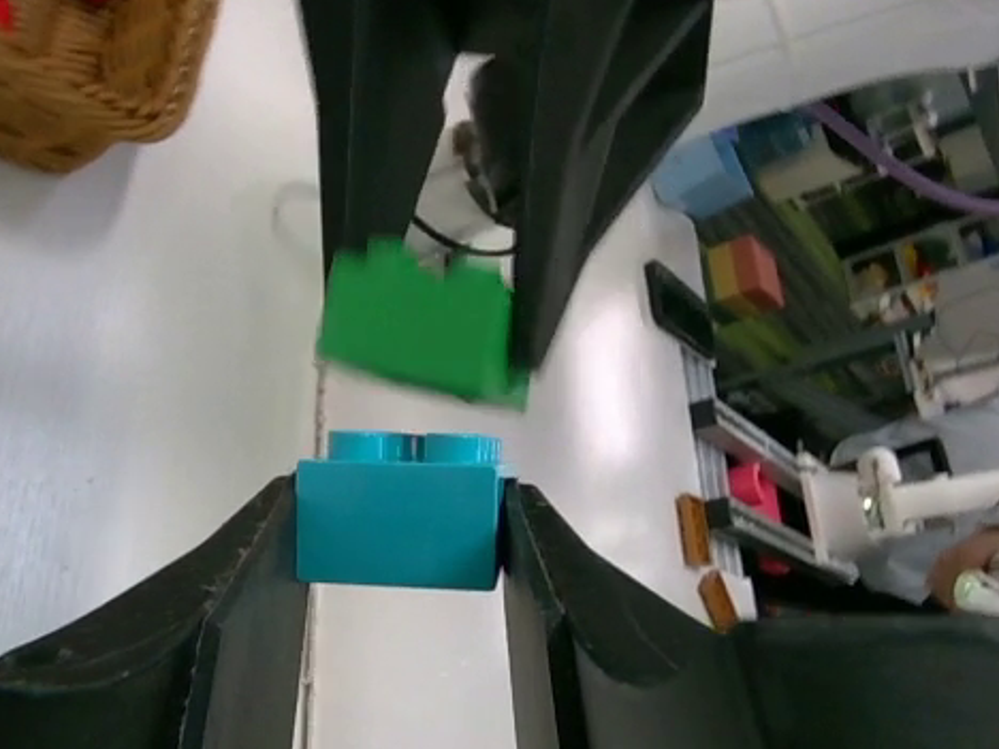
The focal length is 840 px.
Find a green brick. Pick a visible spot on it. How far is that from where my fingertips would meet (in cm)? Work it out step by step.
Where the fingertips would meet: pixel (405, 500), depth ~ 14.9 cm
Green brick: pixel (415, 325), depth ~ 14.6 cm
Forward = object depth - fingertip depth = 14.6 - 14.9 = -0.3 cm
Right of the fingertips ~ 0.2 cm
Down from the fingertips ~ -3.1 cm
Straight-line distance = sqrt(forward**2 + right**2 + down**2) = sqrt((-0.3)**2 + 0.2**2 + (-3.1)**2) = 3.1 cm
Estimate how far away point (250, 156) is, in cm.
46.0
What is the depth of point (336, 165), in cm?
15.4
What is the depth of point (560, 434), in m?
0.636
